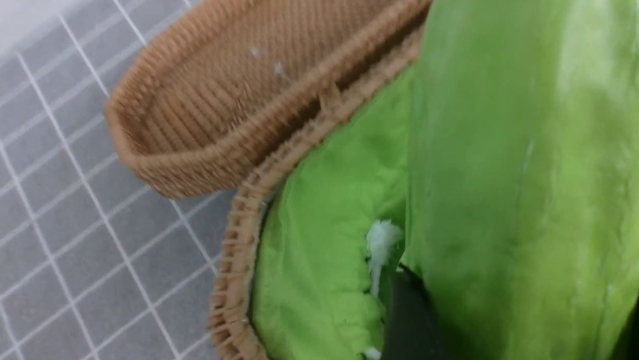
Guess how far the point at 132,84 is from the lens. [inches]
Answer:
Somewhere near 12.9 in.
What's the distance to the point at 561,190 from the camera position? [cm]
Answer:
That's 7.2 cm.
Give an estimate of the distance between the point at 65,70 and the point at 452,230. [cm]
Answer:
They're about 41.4 cm apart.
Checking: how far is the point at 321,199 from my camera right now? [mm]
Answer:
Roughly 221 mm from the viewpoint.
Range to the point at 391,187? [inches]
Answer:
Roughly 10.3 in.
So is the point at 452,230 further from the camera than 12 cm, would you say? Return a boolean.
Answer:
False
